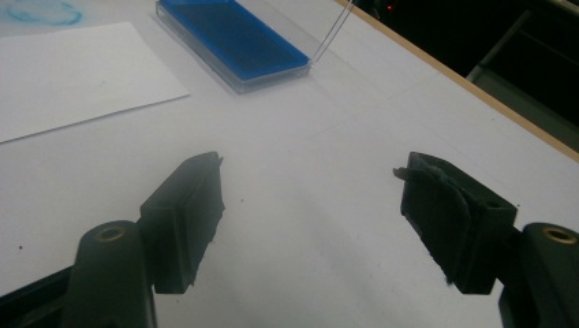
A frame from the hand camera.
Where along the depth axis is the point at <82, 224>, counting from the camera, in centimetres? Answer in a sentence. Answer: The distance between the camera and the point at <82, 224> comes out to 14.1 centimeters.
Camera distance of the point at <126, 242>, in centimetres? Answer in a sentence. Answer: From the lens, the point at <126, 242> is about 6.1 centimeters away.
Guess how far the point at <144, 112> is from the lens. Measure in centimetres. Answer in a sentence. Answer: From where the picture was taken, the point at <144, 112> is about 20.1 centimeters away.
